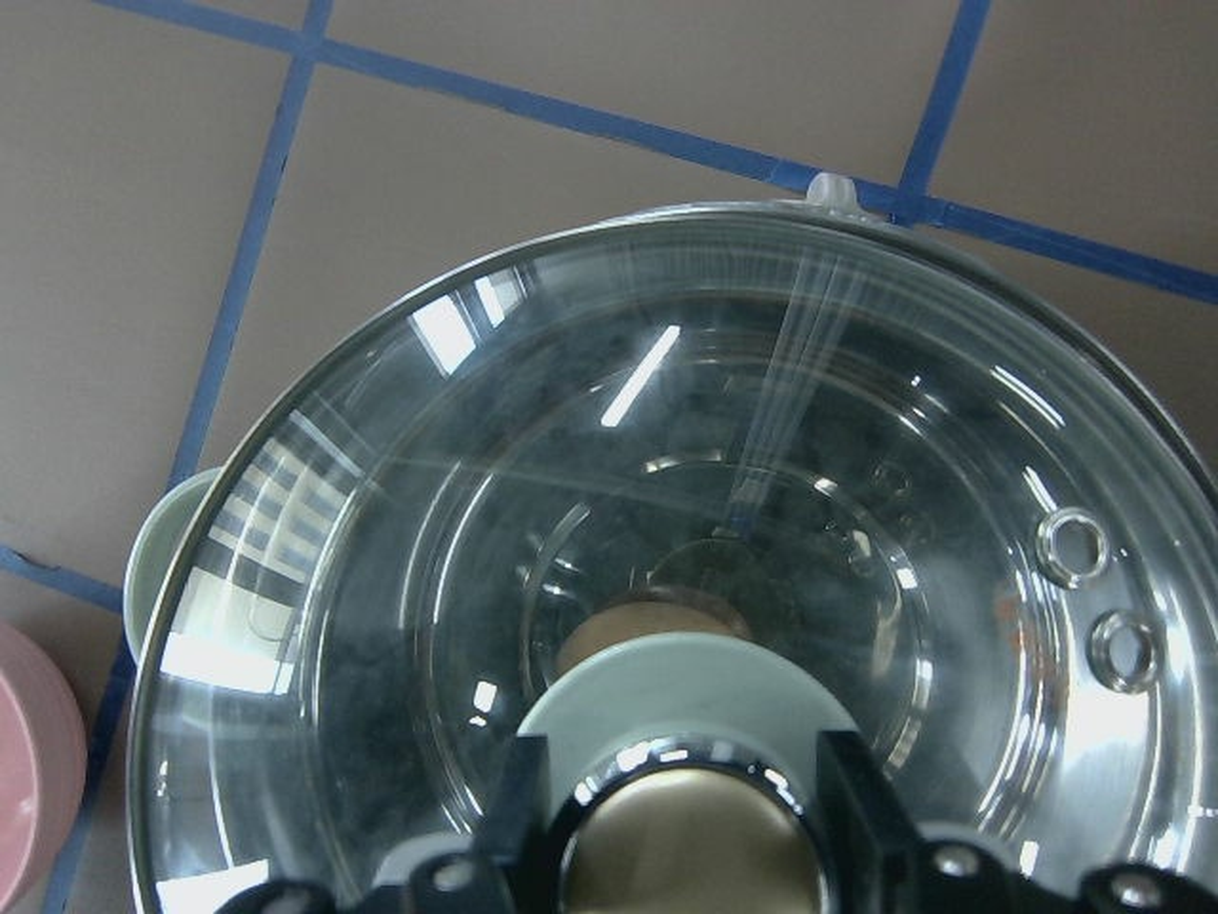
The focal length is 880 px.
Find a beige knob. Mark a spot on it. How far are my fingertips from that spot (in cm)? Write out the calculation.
Where the fingertips would meet: at (680, 781), depth ≈ 16.0 cm
Beige knob: at (686, 838), depth ≈ 13.0 cm
Ahead = object depth − fingertip depth = 13.0 − 16.0 = -3.0 cm
Right of the fingertips ≈ -0.1 cm
Down from the fingertips ≈ -0.3 cm
Total distance = √(ahead² + right² + down²) = √((-3.0)² + (-0.1)² + (-0.3)²) = 3.0 cm
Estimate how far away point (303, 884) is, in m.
0.106
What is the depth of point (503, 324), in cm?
21.7
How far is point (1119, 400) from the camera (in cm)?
18.6
